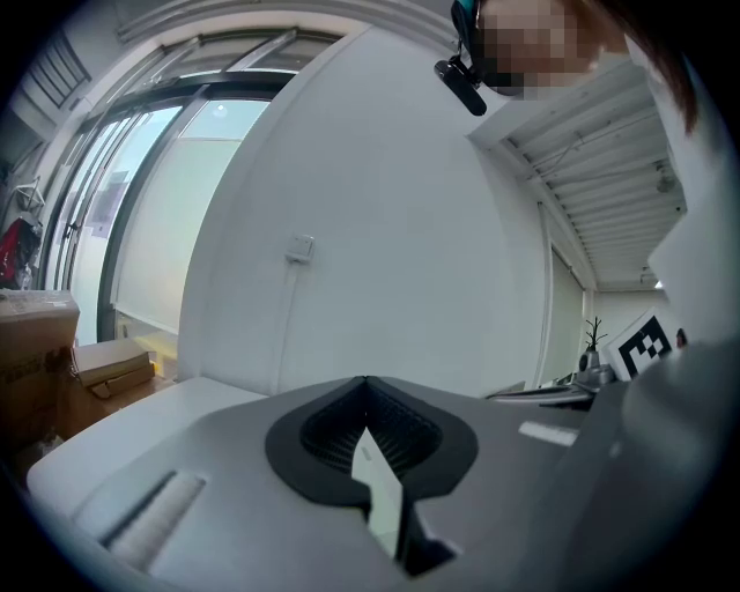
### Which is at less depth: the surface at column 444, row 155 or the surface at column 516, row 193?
The surface at column 444, row 155 is the nearer one.

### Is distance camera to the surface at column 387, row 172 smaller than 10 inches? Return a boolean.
False

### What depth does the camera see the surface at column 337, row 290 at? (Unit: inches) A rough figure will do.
I'd estimate 24 inches.

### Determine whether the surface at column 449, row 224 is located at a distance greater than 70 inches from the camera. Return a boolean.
False

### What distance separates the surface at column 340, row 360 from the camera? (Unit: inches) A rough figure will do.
Close to 23 inches.

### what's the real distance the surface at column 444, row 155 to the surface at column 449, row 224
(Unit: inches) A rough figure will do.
Somewhere around 19 inches.

